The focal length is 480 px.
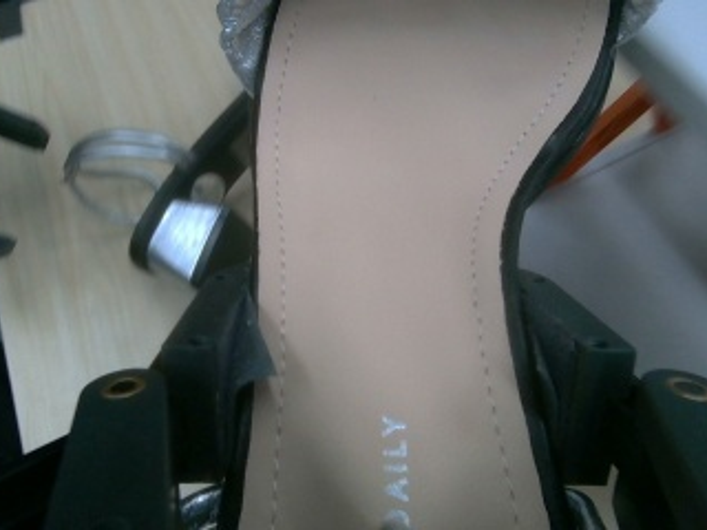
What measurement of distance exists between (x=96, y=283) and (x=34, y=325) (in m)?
0.046

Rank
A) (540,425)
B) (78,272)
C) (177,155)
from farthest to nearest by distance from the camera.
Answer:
(78,272) > (177,155) > (540,425)

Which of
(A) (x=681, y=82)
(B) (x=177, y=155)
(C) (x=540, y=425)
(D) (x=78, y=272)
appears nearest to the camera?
(C) (x=540, y=425)

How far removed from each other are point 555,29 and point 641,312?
0.790ft

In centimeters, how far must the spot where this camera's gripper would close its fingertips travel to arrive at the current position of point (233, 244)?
17.8

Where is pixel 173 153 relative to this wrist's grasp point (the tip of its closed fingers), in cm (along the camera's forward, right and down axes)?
(14.1, -10.0, -6.7)

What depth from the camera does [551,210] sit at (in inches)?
12.19

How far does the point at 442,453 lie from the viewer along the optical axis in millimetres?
72

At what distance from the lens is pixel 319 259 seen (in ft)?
0.277

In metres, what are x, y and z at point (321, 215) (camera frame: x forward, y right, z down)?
(0.086, -0.006, -0.009)

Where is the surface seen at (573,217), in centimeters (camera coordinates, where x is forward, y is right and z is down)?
(30.7, 13.7, -3.0)

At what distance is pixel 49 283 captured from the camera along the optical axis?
30.6 cm

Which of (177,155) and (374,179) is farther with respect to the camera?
(177,155)

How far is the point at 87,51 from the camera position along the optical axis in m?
0.379

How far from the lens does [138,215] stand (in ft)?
1.063

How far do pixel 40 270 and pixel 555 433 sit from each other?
33.9cm

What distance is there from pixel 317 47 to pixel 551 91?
1.76 inches

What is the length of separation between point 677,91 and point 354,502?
14.8cm

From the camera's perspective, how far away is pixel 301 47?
94mm

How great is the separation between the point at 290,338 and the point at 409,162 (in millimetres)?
38

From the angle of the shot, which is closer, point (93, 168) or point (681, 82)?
point (681, 82)

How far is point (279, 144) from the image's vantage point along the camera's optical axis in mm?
89

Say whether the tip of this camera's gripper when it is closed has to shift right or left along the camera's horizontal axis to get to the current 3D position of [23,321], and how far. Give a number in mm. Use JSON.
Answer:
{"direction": "left", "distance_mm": 215}

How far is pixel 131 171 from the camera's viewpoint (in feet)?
1.106

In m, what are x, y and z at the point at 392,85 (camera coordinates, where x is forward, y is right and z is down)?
(0.091, 0.007, -0.034)

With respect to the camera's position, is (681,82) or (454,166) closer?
(454,166)

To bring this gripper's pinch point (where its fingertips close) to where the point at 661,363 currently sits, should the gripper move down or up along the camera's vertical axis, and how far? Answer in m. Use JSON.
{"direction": "down", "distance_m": 0.048}
